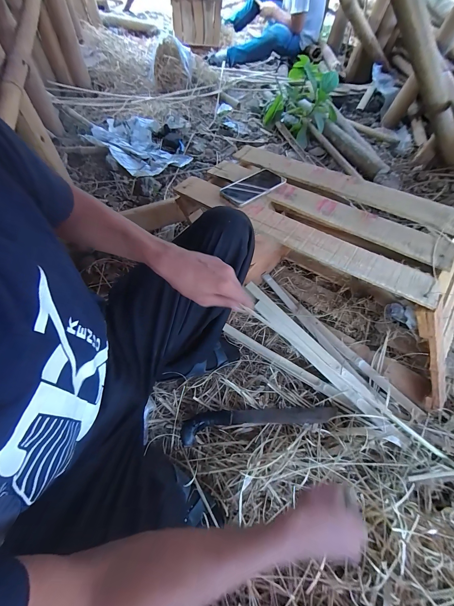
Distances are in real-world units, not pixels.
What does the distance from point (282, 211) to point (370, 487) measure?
0.620m

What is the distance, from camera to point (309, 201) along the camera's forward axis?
0.576 metres

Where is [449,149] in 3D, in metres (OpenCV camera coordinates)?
(0.997, -0.683, 1.079)

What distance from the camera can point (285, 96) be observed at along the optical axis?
4.314 feet

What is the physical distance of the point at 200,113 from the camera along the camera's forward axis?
4.577 ft

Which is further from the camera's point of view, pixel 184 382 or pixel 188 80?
pixel 188 80

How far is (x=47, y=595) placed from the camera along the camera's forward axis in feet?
0.652

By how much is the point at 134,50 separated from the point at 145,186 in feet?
4.560

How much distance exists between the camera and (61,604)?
0.655ft

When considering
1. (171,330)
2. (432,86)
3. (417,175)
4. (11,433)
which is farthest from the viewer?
(417,175)

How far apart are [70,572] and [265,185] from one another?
2.296 feet

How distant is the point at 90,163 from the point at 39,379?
3.997 feet

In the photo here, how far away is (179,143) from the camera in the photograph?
4.018 feet

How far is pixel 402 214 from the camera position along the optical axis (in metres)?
0.546

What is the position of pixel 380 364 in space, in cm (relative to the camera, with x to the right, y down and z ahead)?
(41.9, 16.8, 65.2)

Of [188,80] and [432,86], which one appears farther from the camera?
[188,80]

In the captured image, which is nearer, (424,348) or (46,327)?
(46,327)

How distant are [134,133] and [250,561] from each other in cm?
154.2

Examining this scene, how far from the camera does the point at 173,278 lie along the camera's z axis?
1.096 feet

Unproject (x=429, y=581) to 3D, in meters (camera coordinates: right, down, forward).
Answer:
(0.342, 0.469, 0.400)

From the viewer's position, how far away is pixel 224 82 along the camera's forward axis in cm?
146.9

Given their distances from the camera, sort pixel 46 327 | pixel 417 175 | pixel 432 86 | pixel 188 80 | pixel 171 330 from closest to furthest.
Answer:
pixel 46 327 → pixel 171 330 → pixel 432 86 → pixel 417 175 → pixel 188 80

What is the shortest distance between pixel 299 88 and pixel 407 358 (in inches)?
60.66
